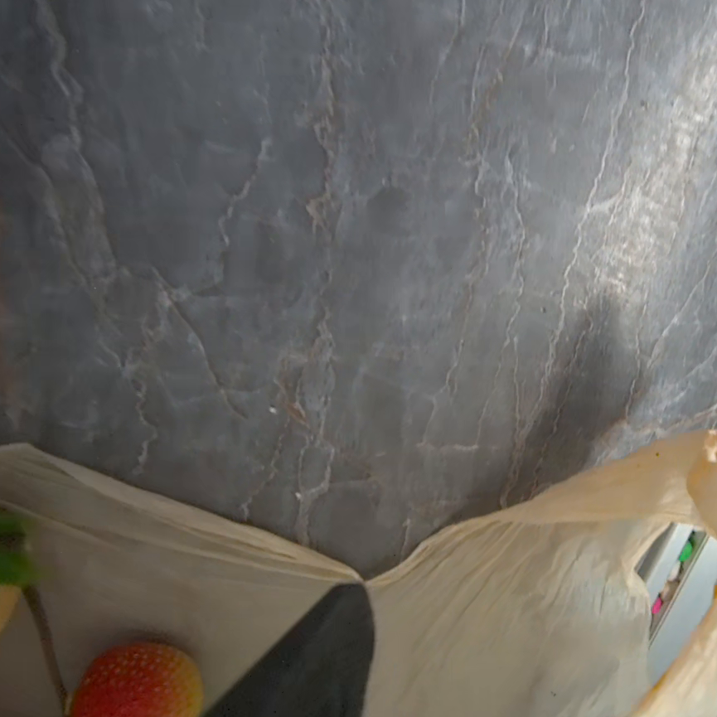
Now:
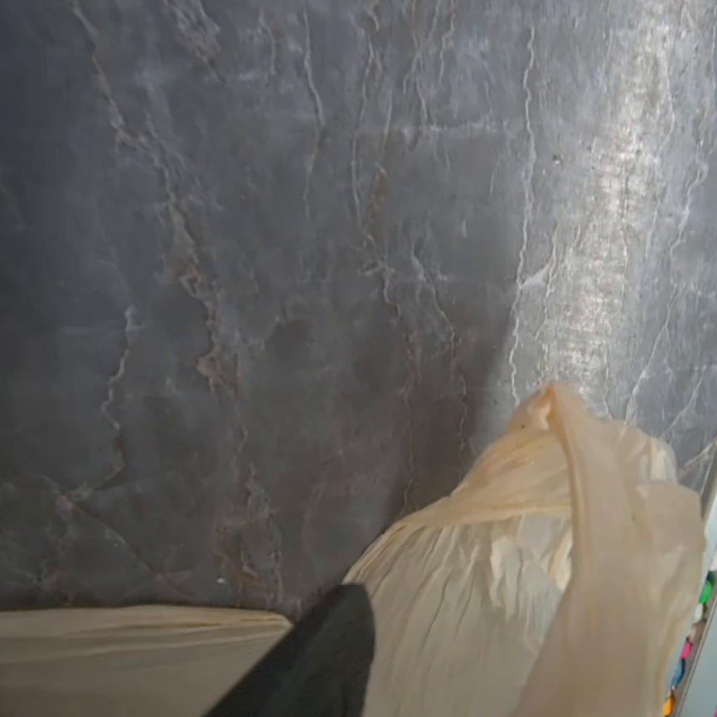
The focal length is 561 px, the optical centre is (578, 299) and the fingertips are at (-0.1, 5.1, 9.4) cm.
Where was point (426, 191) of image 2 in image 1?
[531, 104]
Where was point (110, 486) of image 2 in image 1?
[206, 294]
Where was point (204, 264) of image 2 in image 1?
[336, 118]
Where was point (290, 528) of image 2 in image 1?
[344, 377]
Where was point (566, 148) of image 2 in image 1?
[653, 98]
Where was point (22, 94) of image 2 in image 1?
out of view
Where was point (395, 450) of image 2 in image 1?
[450, 330]
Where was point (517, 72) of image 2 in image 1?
[628, 22]
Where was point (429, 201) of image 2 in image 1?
[531, 113]
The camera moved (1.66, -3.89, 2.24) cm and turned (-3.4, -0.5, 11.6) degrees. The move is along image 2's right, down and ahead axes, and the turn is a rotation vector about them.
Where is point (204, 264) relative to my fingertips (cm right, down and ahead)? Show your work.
Same point in image 1: (336, 118)
Lens distortion: small, but non-square pixels can throw off triangulation
Depth by eye ~ 15.2 cm
Right of the camera = (x - centre x) * depth / focal length = (204 - 578) * 15.2 / 561 = -10.1 cm
Down from the camera = (y - centre y) * depth / focal length = (264 - 299) * 15.2 / 561 = -0.9 cm
From the fingertips = (right, down, depth) - fingertips = (-10.1, -0.9, 15.2) - (-0.1, 5.1, 9.4) = (-10.0, -6.0, 5.8) cm
Between the fingers? no
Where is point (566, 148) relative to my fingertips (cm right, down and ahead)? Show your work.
Same point in image 1: (653, 98)
Lens distortion: small
Corrected for the turn = (653, 98) rotated by (3.4, 0.5, -11.6) degrees = (613, 48)
Parallax in y = 48 - 148 = -100 px
Pixels from centre = 48 - 299 = -251 px
Depth = (focal length * move down - pixels from centre * move ahead) / parallax = (561 * (-3.89) - (-251) * 2.24) / (-100) = (-2182.29 - (-562.24)) / (-100) = -1620.05 / (-100) = 16.2 cm
Right of the camera ~ -0.4 cm
Down from the camera ~ -4.1 cm
From the fingertips = (right, down, depth) - fingertips = (-0.4, -4.1, 16.2) - (-0.1, 5.1, 9.4) = (-0.3, -9.2, 6.8) cm
Between the fingers? no
